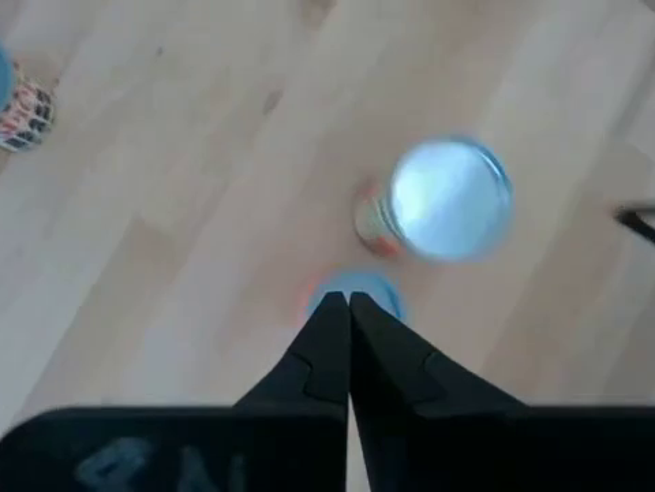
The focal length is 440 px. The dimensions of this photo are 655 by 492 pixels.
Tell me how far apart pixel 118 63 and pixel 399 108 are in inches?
8.30

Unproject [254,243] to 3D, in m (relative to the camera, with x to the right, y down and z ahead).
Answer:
(-0.054, -0.002, 0.317)

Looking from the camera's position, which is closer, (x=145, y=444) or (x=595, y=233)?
(x=145, y=444)

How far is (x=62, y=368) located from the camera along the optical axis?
29.4 centimetres

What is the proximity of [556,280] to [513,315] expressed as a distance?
44 mm

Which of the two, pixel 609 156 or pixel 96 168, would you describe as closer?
pixel 96 168

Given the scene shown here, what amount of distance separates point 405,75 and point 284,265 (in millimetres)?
172

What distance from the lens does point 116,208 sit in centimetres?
30.2

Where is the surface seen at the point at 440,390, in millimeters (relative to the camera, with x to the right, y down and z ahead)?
(16, 20, 63)

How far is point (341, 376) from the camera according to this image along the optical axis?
0.066 m

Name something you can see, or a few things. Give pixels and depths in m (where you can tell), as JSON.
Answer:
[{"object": "red-labelled can", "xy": [355, 290]}, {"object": "silver-topped can", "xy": [448, 198], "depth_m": 0.233}]

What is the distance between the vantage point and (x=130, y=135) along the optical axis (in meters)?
0.304

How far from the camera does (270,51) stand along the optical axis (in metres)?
0.322

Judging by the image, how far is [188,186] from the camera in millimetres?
310

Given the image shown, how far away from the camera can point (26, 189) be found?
292 mm

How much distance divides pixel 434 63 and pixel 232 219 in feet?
0.645

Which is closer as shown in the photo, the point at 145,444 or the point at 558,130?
the point at 145,444

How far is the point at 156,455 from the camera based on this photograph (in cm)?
3.2
